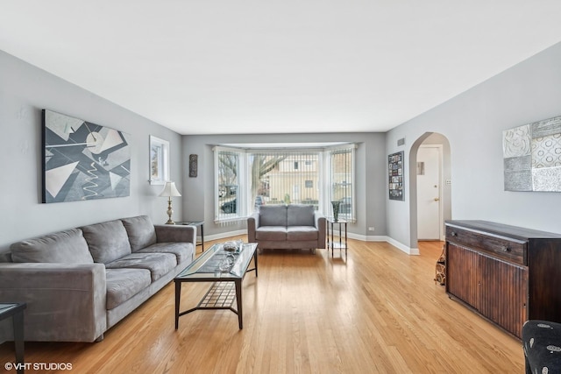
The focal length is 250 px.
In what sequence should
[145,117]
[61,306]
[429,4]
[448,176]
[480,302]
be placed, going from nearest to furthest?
[429,4] → [61,306] → [480,302] → [145,117] → [448,176]

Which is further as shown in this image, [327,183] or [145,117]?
[327,183]

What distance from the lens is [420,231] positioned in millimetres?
5535

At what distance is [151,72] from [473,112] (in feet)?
11.8

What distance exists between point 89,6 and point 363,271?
12.9 feet

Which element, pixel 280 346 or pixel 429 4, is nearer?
pixel 429 4

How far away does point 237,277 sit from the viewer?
223cm

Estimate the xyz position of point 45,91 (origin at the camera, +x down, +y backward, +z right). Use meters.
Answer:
(-0.95, -2.53, -2.35)

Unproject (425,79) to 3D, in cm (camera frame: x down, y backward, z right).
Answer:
(-116, -273, 156)

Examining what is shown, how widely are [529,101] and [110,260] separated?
448cm

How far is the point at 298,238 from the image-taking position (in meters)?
4.50

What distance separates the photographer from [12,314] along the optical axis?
1636 mm

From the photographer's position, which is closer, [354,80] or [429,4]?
[429,4]

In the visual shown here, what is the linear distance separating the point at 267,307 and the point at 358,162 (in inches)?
157

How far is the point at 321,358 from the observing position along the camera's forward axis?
6.08ft

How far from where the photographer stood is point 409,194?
446 cm

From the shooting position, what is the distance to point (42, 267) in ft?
6.49

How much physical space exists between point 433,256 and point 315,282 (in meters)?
2.49

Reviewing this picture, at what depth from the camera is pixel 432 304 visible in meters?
2.67

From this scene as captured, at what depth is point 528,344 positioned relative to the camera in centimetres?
139

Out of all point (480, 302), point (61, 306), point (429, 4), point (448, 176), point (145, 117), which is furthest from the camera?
point (448, 176)

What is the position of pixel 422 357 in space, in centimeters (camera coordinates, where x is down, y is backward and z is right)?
(125, -186, 104)

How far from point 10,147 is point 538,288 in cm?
442
